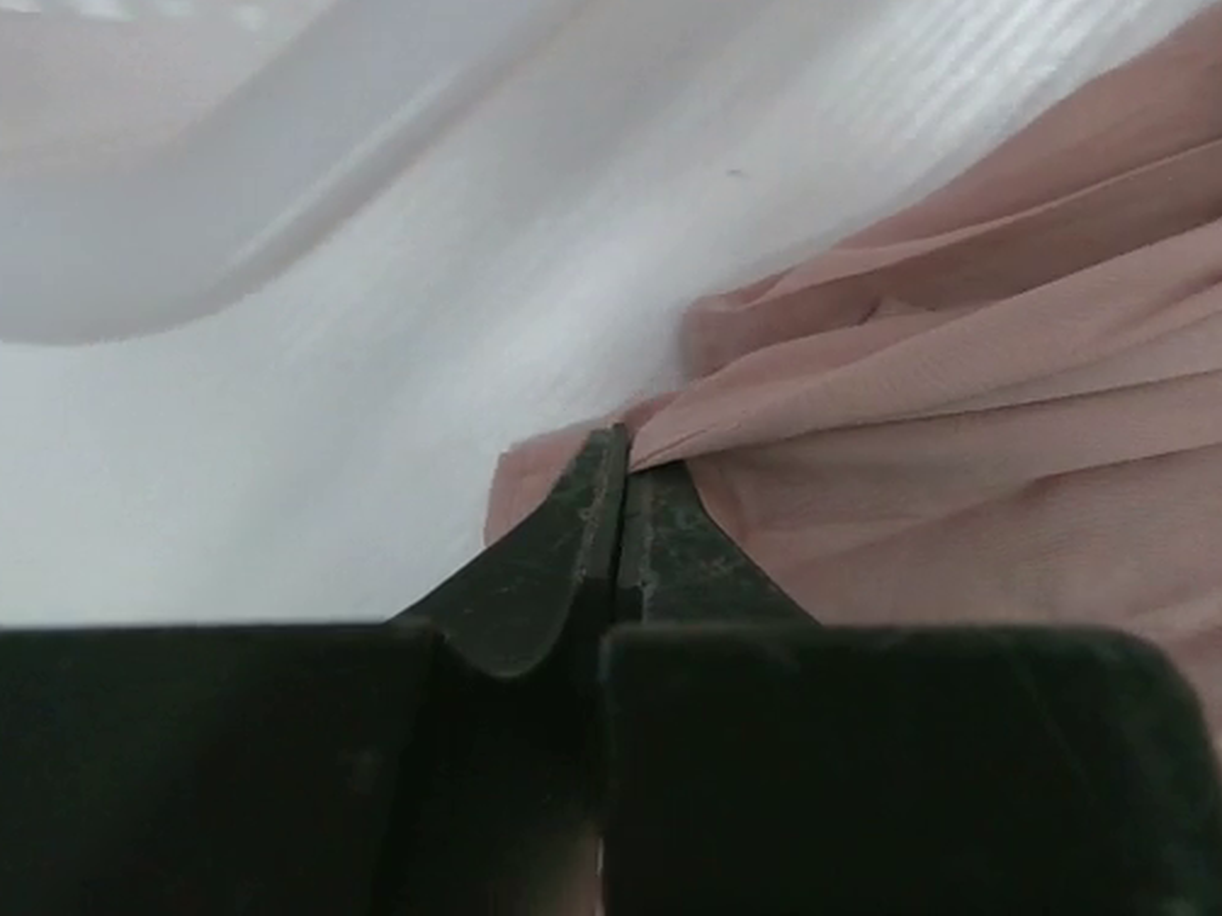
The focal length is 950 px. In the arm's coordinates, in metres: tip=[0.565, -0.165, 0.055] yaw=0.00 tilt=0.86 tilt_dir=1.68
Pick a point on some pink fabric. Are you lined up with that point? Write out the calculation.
Pink fabric: at (1118, 382)
Spot straight below the gripper: (658, 428)
Error right in the image: about 0.076 m
Error up in the image: about 0.010 m
Image right, in the arm's axes = (cos(yaw), sin(yaw)) = (cos(0.00), sin(0.00)) = (1.000, 0.000)
Image up, in the arm's axes = (-sin(yaw), cos(yaw)) = (0.000, 1.000)
Move = error right * image right + error up * image up = 0.076 * (1.000, 0.000) + 0.010 * (0.000, 1.000) = (0.076, 0.010) m
Goal = tip + move = (0.565, -0.165) + (0.076, 0.010) = (0.641, -0.155) m
Distance to move = sqrt(0.076^2 + 0.010^2) = 0.077 m
Lined up (within 0.02 m)? 0.077 >= 0.02, so no
